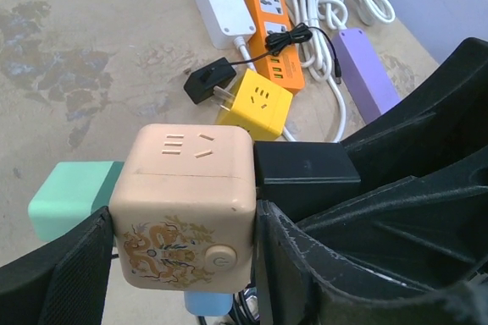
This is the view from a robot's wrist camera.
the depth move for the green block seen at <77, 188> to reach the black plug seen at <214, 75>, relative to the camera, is farther
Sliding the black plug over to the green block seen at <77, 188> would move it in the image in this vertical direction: down.
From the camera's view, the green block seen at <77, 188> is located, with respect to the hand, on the left.
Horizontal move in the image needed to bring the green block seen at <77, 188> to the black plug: right.
